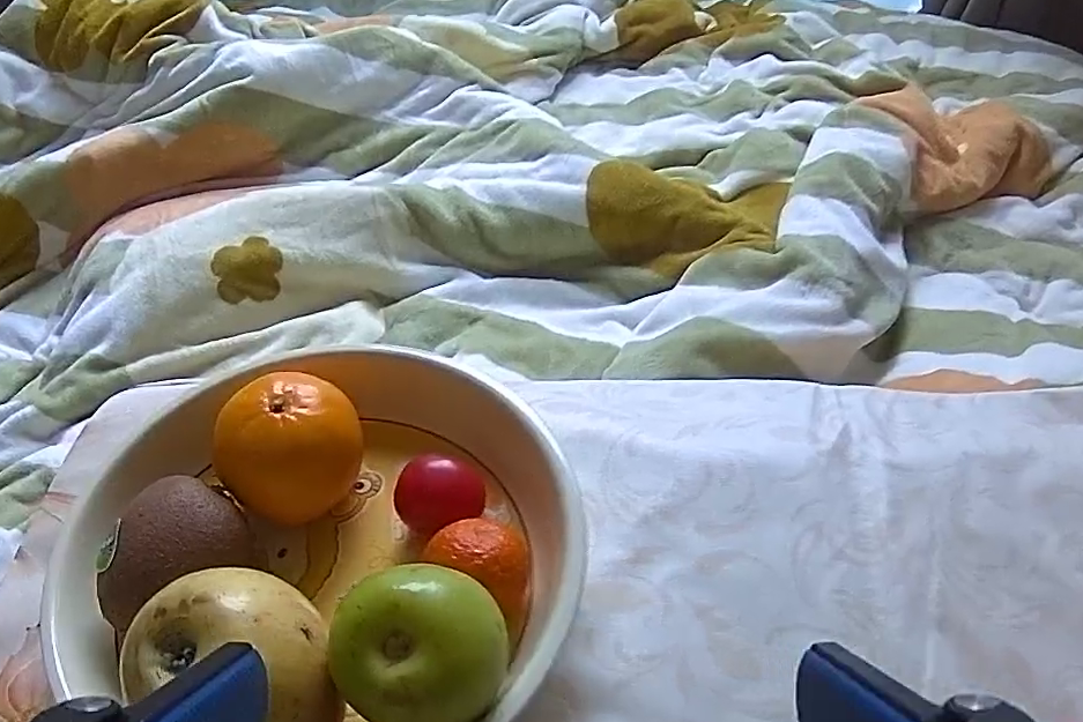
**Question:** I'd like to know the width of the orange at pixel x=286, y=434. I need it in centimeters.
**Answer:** 5.5 centimeters

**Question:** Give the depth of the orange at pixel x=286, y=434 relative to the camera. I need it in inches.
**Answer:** 11.5 inches

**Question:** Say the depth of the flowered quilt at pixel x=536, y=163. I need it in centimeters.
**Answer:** 72.9 centimeters

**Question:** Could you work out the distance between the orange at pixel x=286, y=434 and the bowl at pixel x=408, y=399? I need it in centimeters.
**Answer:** 6.2 centimeters

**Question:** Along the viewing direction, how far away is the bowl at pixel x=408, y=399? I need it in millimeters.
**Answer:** 340 millimeters

